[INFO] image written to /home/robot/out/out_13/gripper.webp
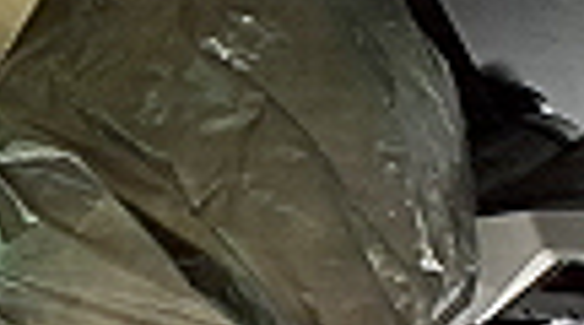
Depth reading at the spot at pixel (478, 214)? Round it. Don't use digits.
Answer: Twenty-nine centimetres.
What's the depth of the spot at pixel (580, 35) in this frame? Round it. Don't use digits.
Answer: Fifty-three centimetres.
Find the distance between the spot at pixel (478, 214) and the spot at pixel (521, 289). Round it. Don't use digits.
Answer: Five centimetres.
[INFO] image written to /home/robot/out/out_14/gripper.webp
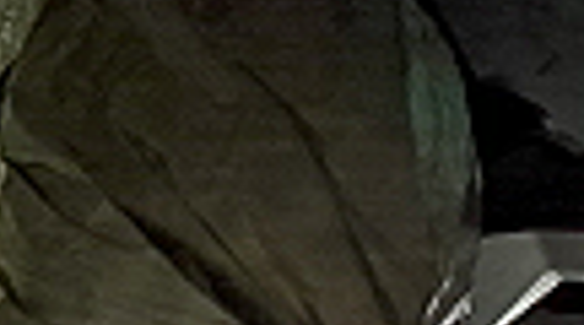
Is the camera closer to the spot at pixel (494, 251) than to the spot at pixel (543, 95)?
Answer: Yes.
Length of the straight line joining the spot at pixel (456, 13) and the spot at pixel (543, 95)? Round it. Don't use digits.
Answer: Twelve centimetres.
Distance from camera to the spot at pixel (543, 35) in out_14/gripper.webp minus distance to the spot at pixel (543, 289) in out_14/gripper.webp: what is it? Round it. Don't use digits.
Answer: Twenty-six centimetres.
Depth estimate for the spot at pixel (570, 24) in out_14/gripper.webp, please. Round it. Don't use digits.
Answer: Fifty-three centimetres.
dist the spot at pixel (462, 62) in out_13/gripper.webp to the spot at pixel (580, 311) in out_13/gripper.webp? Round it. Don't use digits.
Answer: Thirty centimetres.
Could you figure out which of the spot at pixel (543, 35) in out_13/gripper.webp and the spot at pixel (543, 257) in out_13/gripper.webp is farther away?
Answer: The spot at pixel (543, 35) in out_13/gripper.webp.
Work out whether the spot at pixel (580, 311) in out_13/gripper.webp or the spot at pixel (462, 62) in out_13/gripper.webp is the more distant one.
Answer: The spot at pixel (462, 62) in out_13/gripper.webp.
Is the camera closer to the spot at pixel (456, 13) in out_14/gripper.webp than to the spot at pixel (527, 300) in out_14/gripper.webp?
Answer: No.
